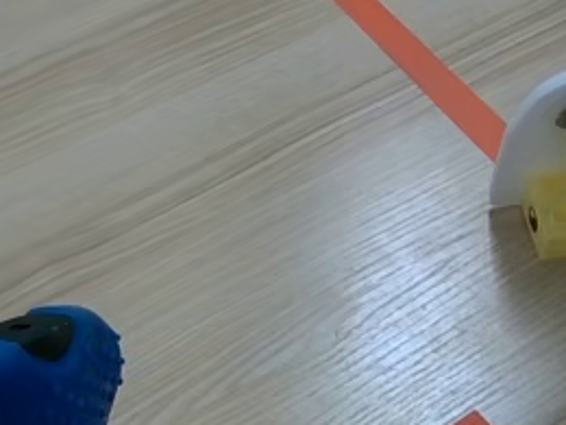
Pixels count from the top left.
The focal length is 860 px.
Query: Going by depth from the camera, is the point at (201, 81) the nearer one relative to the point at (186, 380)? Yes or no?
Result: No
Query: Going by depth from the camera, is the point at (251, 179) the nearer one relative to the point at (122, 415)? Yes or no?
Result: No
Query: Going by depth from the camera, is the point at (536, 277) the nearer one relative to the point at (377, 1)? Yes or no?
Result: Yes
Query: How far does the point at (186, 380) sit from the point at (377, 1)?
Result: 24.4 centimetres
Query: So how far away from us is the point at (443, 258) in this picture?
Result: 37.0 centimetres
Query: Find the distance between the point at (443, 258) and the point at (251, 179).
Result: 10.1 centimetres
